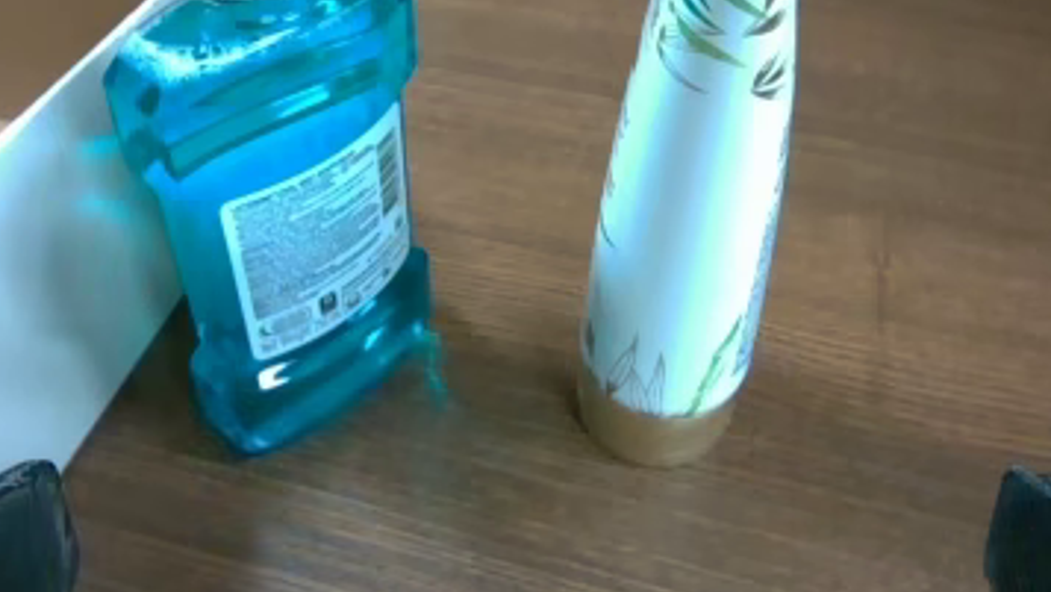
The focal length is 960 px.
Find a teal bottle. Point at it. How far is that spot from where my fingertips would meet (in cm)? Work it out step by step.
Where the fingertips would meet: at (554, 512), depth ≈ 9.5 cm
Teal bottle: at (260, 75), depth ≈ 21.1 cm
Forward = object depth - fingertip depth = 21.1 - 9.5 = 11.6 cm
Right of the fingertips ≈ -6.5 cm
Down from the fingertips ≈ -5.4 cm
Total distance = √(forward² + right² + down²) = √(11.6² + (-6.5)² + (-5.4)²) = 14.4 cm
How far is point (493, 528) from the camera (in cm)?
26.4
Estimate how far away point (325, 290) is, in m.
0.254
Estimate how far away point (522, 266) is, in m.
0.342
